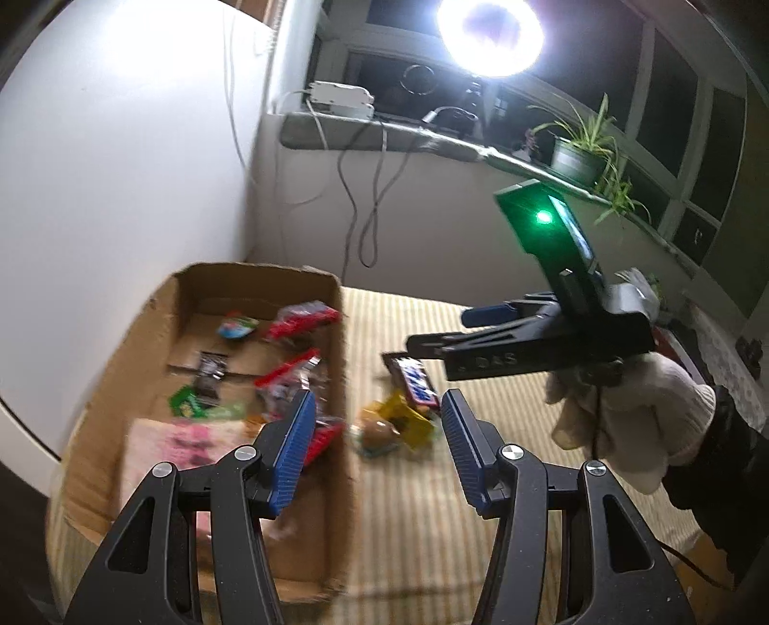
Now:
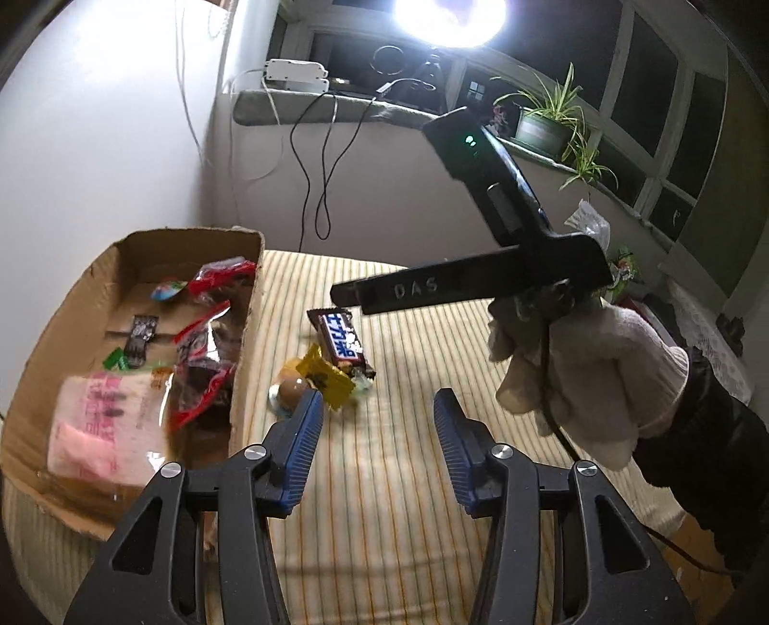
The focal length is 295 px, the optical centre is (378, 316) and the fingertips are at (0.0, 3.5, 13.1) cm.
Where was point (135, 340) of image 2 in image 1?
[205, 378]
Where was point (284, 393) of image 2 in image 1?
[368, 436]
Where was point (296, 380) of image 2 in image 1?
[377, 422]
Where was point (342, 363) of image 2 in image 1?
[421, 407]
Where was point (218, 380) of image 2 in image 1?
[325, 434]
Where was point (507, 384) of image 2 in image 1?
[561, 425]
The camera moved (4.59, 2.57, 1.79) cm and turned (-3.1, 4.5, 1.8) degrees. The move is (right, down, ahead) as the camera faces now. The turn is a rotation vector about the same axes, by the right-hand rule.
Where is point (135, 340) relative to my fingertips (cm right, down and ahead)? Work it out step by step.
Same point in image 1: (205, 378)
Lens distortion: too large to triangulate
Depth ~ 18.6 cm
Right of the camera ~ -20.7 cm
Down from the camera ~ 2.0 cm
From the fingertips = (right, down, depth) - fingertips = (-20.7, 2.0, 18.6) - (0.0, 3.5, 13.1) = (-20.7, -1.5, 5.5) cm
If I closed now, would that point be between the fingertips? no
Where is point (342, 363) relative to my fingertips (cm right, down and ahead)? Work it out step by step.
Same point in image 1: (421, 407)
Lens distortion: small
Corrected for the turn = (421, 407) rotated by (3.1, -4.5, -1.8) degrees = (400, 388)
Parallax in x = 400 - 342 = 58 px
Pixels from centre = 400 - 378 = 22 px
Depth = (focal length * move right - pixels from centre * move ahead) / parallax = (295 * 4.59 - 22 * 1.79) / 58 = (1354.05 - 39.38) / 58 = 1314.67 / 58 = 22.7 cm
Right of the camera = (x - centre x) * depth / focal length = (342 - 378) * 22.7 / 295 = -2.8 cm
Down from the camera = (y - centre y) * depth / focal length = (363 - 316) * 22.7 / 295 = 3.6 cm
From the fingertips = (right, down, depth) - fingertips = (-2.8, 3.6, 22.7) - (0.0, 3.5, 13.1) = (-2.8, 0.1, 9.6) cm
If I closed now, would that point be between the fingertips? no
